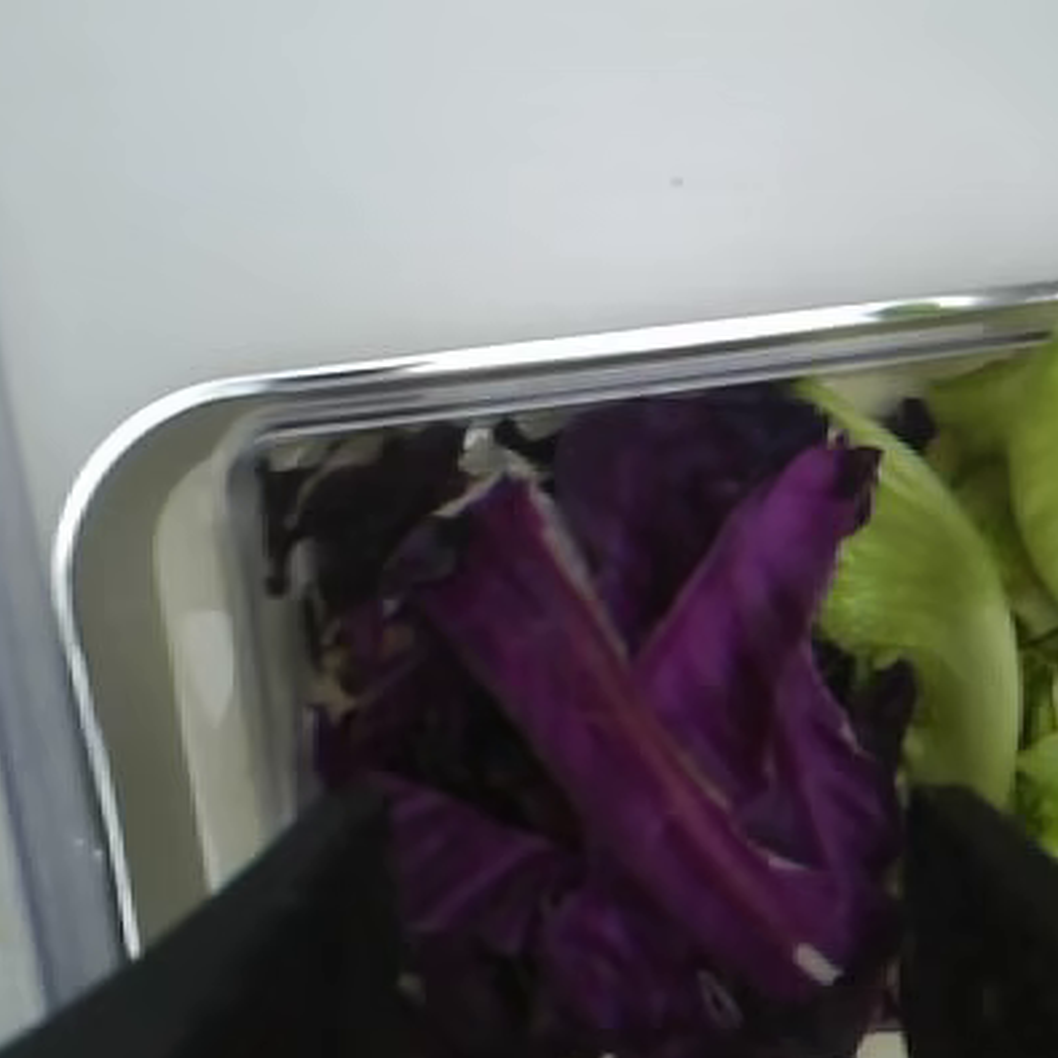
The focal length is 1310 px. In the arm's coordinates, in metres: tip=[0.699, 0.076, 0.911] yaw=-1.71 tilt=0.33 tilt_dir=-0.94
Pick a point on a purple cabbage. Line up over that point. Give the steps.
Purple cabbage: at (641, 670)
Spot straight below the gripper: (525, 700)
Error right in the picture ≈ 0.019 m
Error up in the picture ≈ 0.003 m
Picture right, in the arm's axes = (cos(yaw), sin(yaw)) = (cos(-1.71), sin(-1.71)) = (-0.139, -0.990)
Picture up, in the arm's axes = (-sin(yaw), cos(yaw)) = (0.990, -0.139)
Move = error right · picture right + error up · picture up = 0.019 · (-0.139, -0.990) + 0.003 · (0.990, -0.139) = (0.000, -0.019) m
New position = tip + move = (0.699, 0.076) + (0.000, -0.019) = (0.699, 0.057) m
Length of the move = √(0.000² + (-0.019)²) = 0.019 m
Lined up to begin with (within 0.02 m)? 0.019 < 0.02, so yes
